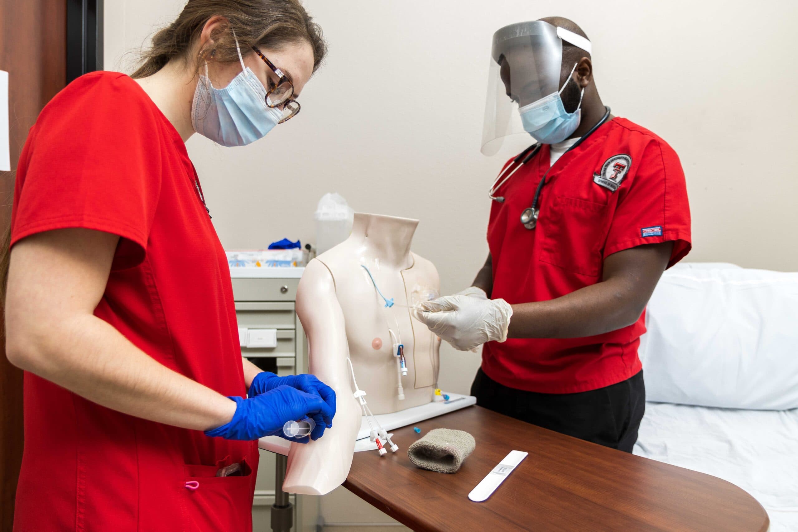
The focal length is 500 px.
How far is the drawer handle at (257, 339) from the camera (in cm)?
196.5
